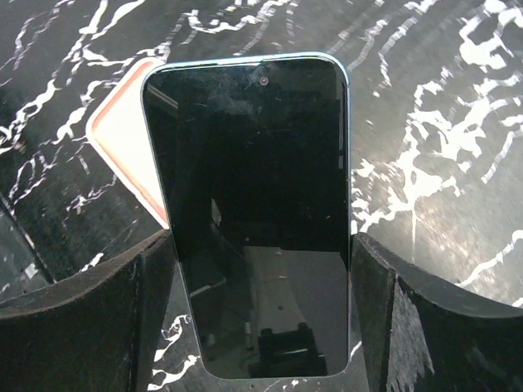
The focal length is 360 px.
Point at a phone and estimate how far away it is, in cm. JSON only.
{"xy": [248, 118], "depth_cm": 12.4}
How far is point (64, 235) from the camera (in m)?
0.264
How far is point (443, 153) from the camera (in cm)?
21.0
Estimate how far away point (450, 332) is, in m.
0.063
